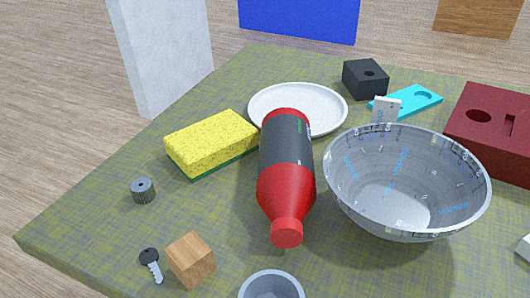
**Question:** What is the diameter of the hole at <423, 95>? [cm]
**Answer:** 2.6 cm

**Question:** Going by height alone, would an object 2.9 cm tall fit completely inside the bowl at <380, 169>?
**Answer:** yes

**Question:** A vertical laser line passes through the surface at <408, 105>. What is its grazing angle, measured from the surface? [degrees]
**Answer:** 90 degrees

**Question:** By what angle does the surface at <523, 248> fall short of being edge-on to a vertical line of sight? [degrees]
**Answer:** 0 degrees

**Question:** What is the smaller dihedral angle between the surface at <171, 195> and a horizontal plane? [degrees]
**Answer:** 0 degrees

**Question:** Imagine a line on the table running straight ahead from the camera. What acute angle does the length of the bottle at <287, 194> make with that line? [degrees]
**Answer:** 4 degrees

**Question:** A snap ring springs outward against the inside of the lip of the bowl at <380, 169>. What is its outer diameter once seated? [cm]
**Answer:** 14.4 cm

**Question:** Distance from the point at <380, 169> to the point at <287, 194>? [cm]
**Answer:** 13.1 cm

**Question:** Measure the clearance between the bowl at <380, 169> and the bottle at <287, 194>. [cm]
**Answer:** 1.3 cm

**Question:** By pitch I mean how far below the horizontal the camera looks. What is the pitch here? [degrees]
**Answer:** 39 degrees

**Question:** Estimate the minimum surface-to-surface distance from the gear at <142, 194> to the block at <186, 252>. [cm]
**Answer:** 9.0 cm

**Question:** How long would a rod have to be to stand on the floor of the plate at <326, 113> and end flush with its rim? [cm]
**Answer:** 1.0 cm

